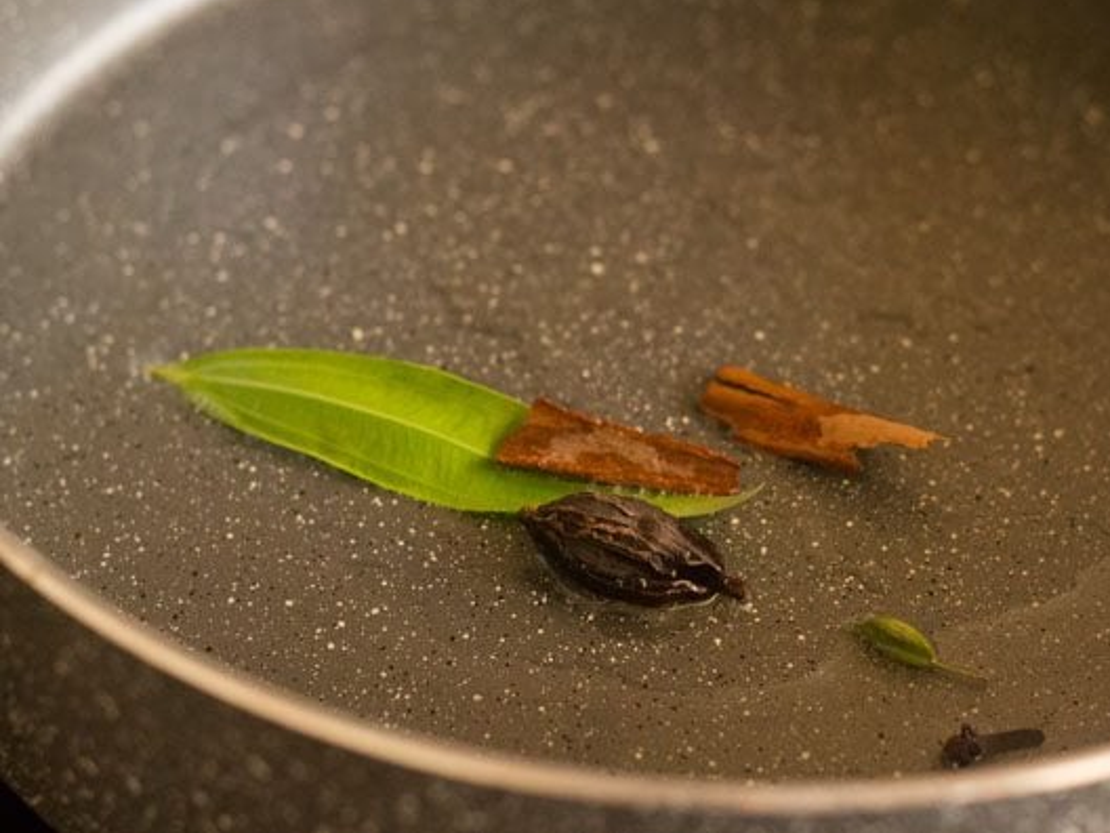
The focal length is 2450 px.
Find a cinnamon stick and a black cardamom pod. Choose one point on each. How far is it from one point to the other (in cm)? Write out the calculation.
Cinnamon stick: at (614, 453), depth ≈ 34.2 cm
Black cardamom pod: at (629, 550), depth ≈ 32.4 cm
Difference in the image plane ≈ 1.3 cm
Depth difference = 34.2 − 32.4 = 1.8 cm
Total distance = √(difference in the image plane² + depth difference²) = √(1.3² + 1.8²) = 2.2 cm
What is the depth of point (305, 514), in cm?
34.2
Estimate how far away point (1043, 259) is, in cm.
38.3
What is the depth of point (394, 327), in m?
0.369
